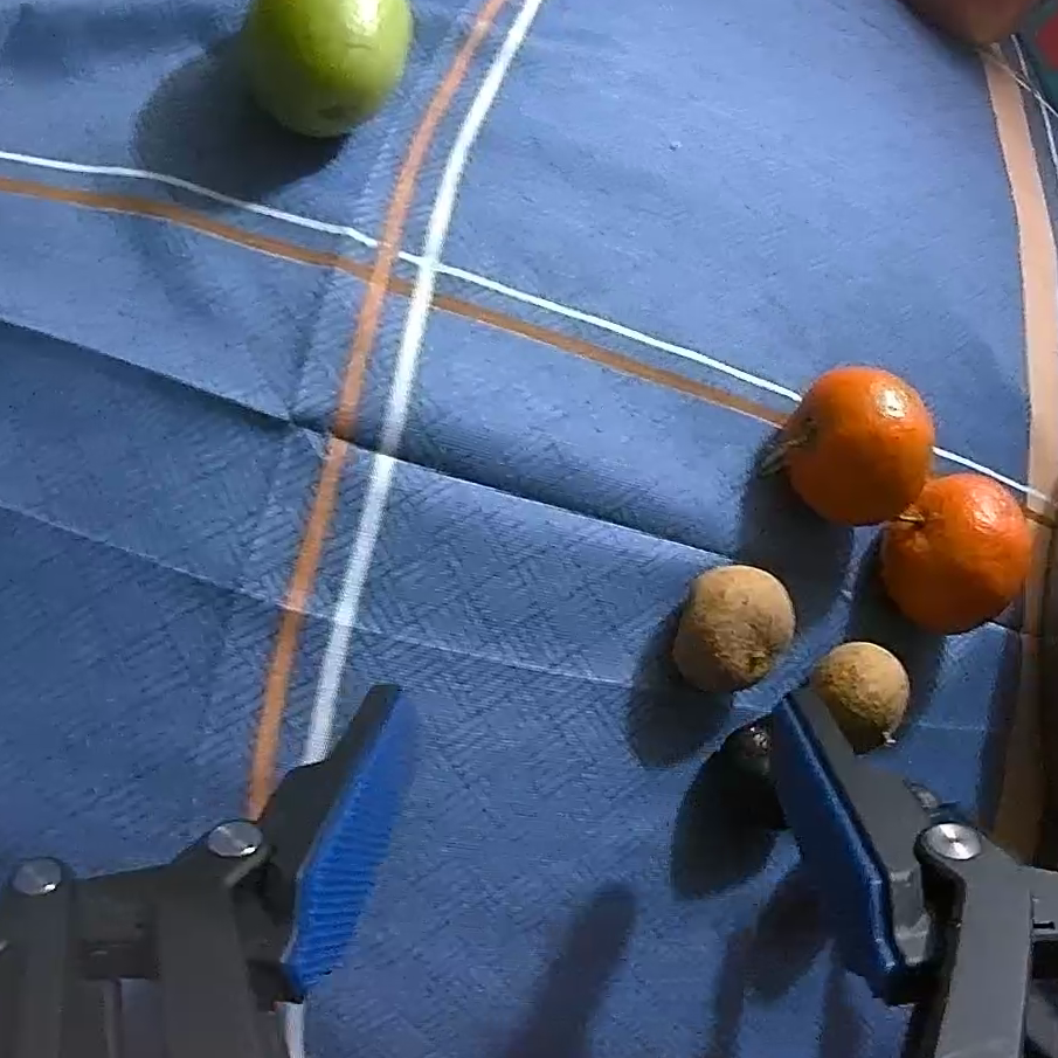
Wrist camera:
**What's the small tan fruit at (740,616)'s width?**
0.9 inches

**what depth is the small tan fruit at (740,616) at**
5.4 inches

